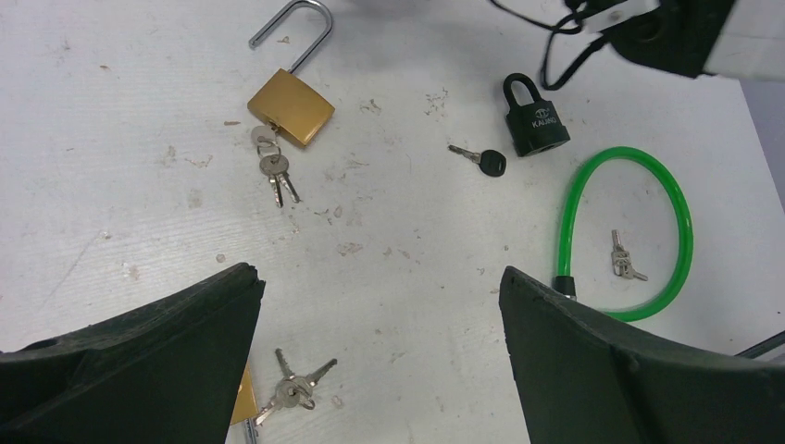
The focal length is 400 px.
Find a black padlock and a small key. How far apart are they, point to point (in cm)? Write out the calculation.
Black padlock: pixel (538, 131), depth ≈ 40.1 cm
Small key: pixel (492, 161), depth ≈ 40.0 cm
Offset in the image plane ≈ 5.6 cm
Depth offset = 40.1 - 40.0 = 0.1 cm
Distance = √(offset in the image plane² + depth offset²) = √(5.6² + 0.1²) = 5.6 cm
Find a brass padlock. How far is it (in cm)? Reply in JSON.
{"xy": [287, 105], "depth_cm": 32.6}
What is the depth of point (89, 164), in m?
0.285
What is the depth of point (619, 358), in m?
0.069
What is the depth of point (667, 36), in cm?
23.0
